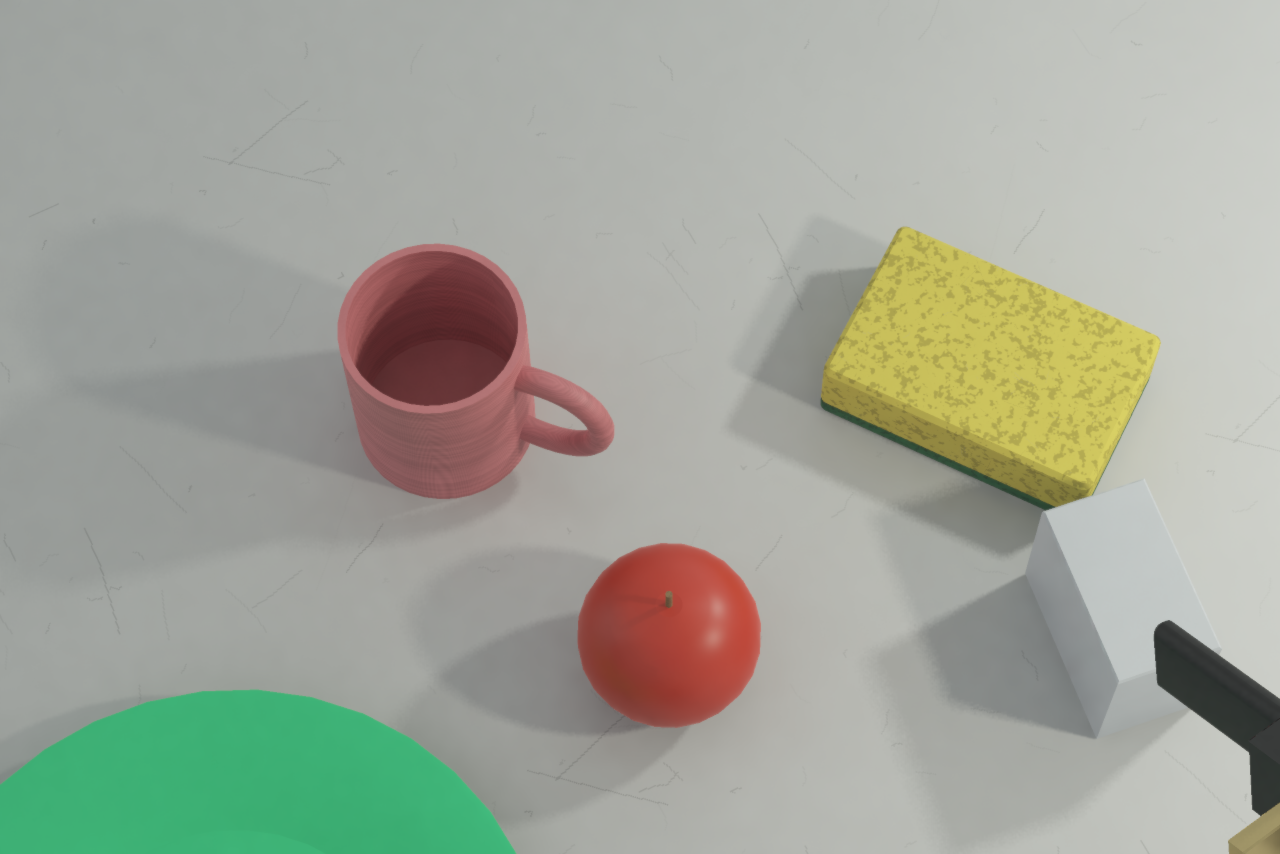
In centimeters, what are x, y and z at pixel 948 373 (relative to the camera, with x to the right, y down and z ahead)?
(11.6, -2.0, 115.3)

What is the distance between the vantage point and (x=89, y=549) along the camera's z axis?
1.164 m

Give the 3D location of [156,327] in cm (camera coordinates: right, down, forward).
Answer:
(-19.0, -3.9, 120.2)

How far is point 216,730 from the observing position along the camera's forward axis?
1.118 m

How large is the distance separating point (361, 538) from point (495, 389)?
9.9 centimetres

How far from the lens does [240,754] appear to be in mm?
1116

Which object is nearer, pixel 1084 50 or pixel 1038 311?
pixel 1038 311

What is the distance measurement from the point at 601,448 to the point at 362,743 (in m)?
0.140

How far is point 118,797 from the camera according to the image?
1.111 m

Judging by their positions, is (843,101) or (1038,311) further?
(843,101)

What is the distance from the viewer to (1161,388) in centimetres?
118.7

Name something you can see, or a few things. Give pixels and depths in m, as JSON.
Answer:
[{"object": "sponge", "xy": [988, 371], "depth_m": 1.153}, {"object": "box", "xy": [1113, 601], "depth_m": 1.085}]

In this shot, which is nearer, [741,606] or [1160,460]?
[741,606]

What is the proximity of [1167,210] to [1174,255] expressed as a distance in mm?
20

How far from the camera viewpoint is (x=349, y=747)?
1.114m

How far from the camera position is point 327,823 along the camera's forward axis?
111.0 centimetres

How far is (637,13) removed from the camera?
1.260m

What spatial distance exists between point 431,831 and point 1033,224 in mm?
344
